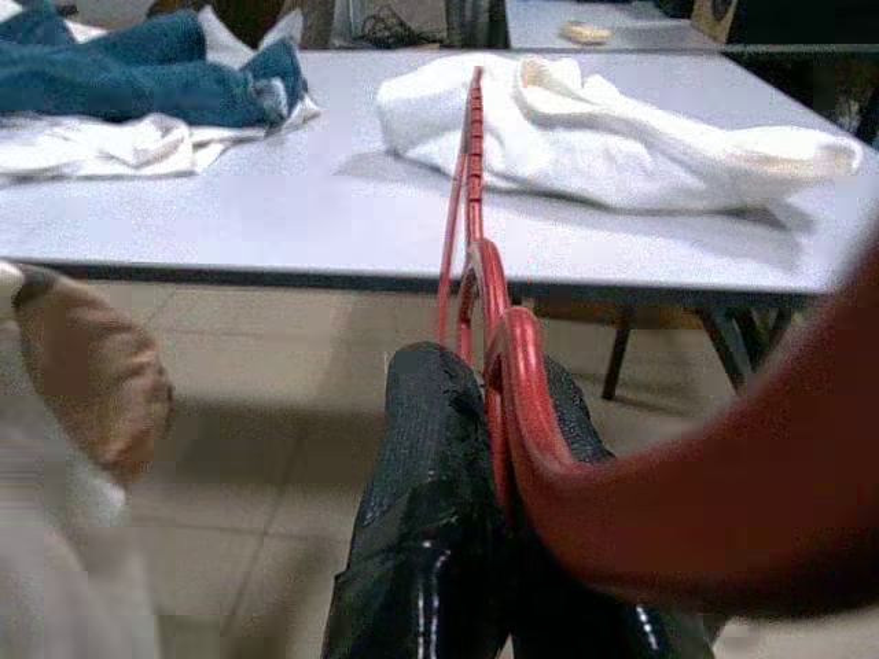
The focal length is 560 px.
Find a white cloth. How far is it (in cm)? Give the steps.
Location: (566, 136)
Opposite edges: (379, 96), (843, 176)
Apparent span = √((843 − 379)² + (176 − 96)²) = 471 px
True span ≈ 35.5 cm
Depth = focal length × true span / apparent span = 560 × 35.5 / 471 = 42.2 cm
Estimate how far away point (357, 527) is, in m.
0.063
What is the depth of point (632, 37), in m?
0.970
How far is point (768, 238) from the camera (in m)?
0.376
